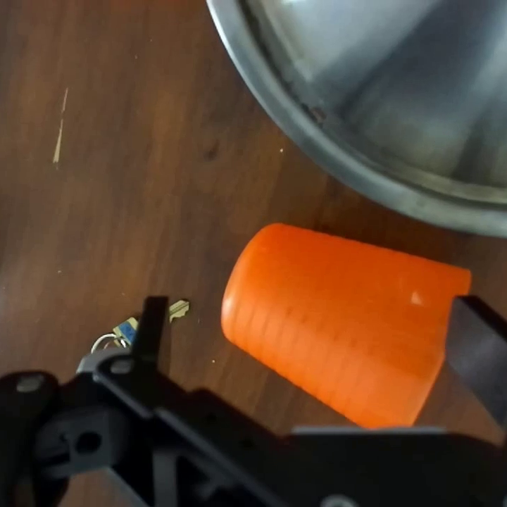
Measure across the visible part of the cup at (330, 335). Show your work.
True span ≈ 6.6 cm
Endpoints: (309, 393), (364, 243)
Span in pixels = √((364 - 309)² + (393 - 243)²) = 160 px
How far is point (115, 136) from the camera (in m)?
0.28
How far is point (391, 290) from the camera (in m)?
0.19
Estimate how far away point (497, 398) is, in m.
0.13
